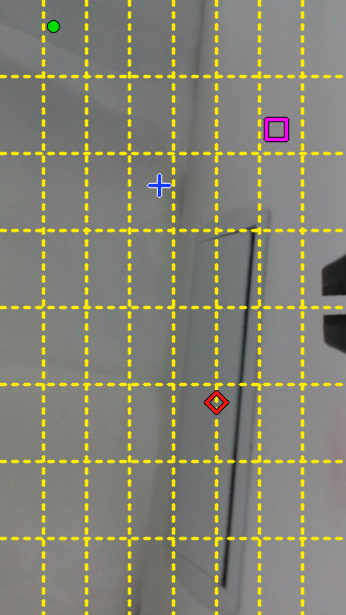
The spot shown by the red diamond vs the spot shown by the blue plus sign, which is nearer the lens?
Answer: The spot shown by the red diamond.
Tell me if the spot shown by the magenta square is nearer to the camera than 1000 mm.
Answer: Yep.
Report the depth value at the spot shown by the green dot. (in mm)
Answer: 509 mm.
